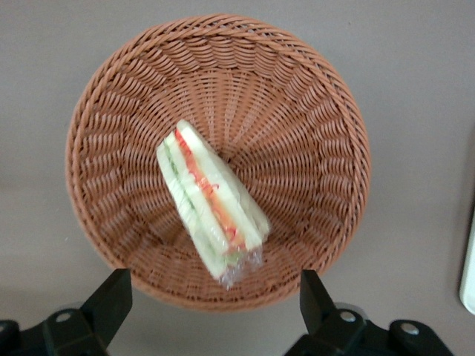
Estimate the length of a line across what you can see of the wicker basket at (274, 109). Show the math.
Real span ≈ 28.8 cm
Edges: (99, 252), (336, 72)
Apparent span = √((336 - 99)² + (252 - 72)²) = 298 px
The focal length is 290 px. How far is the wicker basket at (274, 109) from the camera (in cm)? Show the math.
Depth = focal length · real span / apparent span = 290 · 28.8 / 298 = 28.0 cm
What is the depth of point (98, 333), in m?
0.113
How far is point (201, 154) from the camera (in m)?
0.258
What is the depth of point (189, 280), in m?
0.326
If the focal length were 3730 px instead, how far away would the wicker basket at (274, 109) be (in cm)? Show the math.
Depth = focal length · real span / apparent span = 3730 · 28.8 / 298 = 360.5 cm
